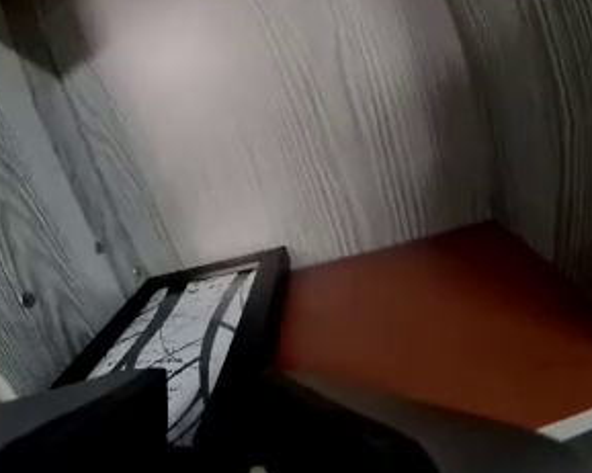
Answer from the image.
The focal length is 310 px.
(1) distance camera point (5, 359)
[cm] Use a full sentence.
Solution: The range from the camera to point (5, 359) is 9.4 cm.
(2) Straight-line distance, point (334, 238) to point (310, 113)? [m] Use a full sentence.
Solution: From point (334, 238) to point (310, 113) it is 0.075 m.
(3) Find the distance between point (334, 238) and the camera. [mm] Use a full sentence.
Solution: From where the picture was taken, point (334, 238) is about 195 mm away.
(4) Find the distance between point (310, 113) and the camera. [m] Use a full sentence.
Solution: Measured from the camera, point (310, 113) is 0.165 m away.
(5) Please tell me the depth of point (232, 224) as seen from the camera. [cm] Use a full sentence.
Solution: The camera is separated from point (232, 224) by 19.3 cm.
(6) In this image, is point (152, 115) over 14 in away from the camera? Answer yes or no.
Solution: no
